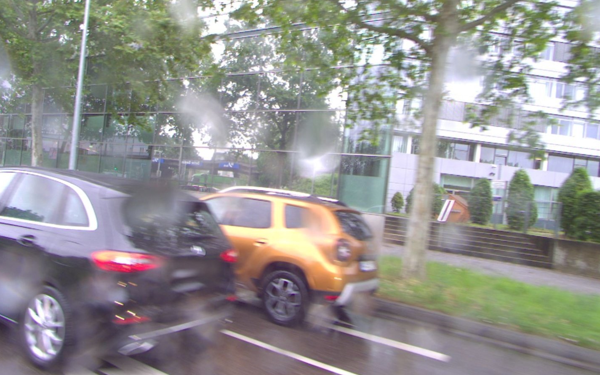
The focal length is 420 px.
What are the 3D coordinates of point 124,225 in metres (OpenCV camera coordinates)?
(-1.33, 0.28, 3.07)

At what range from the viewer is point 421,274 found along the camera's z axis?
873 centimetres

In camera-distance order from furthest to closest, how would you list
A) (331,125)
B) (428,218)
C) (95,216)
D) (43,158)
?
(331,125), (43,158), (428,218), (95,216)

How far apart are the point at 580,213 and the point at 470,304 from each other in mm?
10761

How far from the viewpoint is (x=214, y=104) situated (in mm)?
28164

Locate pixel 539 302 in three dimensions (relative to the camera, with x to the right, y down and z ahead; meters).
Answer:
(4.89, 2.27, 8.67)

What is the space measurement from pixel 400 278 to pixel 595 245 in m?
9.91

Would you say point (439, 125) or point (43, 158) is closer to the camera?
point (439, 125)

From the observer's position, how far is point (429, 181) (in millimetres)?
8659

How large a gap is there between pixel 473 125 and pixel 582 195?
703 centimetres

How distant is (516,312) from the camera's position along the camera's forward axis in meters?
6.78

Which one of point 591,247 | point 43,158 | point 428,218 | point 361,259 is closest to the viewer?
point 361,259

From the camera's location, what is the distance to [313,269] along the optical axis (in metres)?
5.05

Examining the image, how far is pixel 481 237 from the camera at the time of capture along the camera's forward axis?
17282mm

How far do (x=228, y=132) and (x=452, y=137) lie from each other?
23.6 metres

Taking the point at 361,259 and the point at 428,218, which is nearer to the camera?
the point at 361,259

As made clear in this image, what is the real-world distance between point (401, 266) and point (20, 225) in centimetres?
895

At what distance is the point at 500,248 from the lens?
16375mm

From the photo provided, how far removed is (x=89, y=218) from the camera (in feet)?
10.6

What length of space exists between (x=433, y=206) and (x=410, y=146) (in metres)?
36.3

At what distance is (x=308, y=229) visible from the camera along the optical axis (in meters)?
5.34

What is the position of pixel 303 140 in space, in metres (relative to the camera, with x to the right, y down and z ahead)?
(0.24, -3.12, 29.02)
